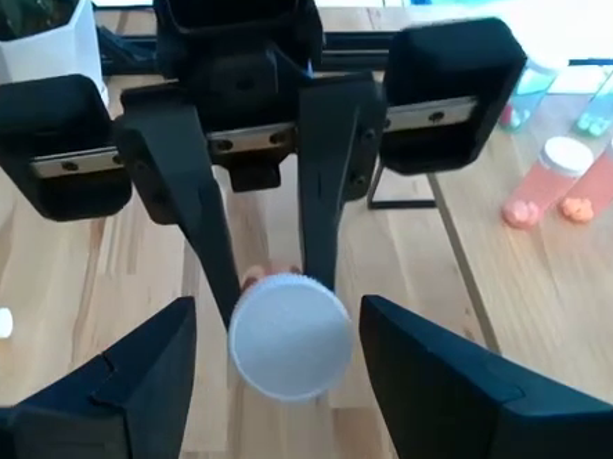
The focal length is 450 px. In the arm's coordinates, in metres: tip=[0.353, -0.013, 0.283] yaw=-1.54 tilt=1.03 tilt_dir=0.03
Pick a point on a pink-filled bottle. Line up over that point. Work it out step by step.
Pink-filled bottle: at (563, 161)
Where the gripper would land: (285, 312)
Error right in the picture ≈ 0.176 m
Error up in the picture ≈ 0.142 m
Picture right, in the arm's axes = (cos(yaw), sin(yaw)) = (cos(-1.54), sin(-1.54)) = (0.031, -1.000)
Picture up, in the arm's axes = (-sin(yaw), cos(yaw)) = (1.000, 0.031)
Move = error right × picture right + error up × picture up = 0.176 × (0.031, -1.000) + 0.142 × (1.000, 0.031) = (0.147, -0.172) m
Goal = tip + move = (0.353, -0.013) + (0.147, -0.172) = (0.500, -0.185) m
Distance to move = √(0.147² + (-0.172)²) = 0.226 m
Lined up already (within 0.02 m)? 0.226 ≥ 0.02, so no
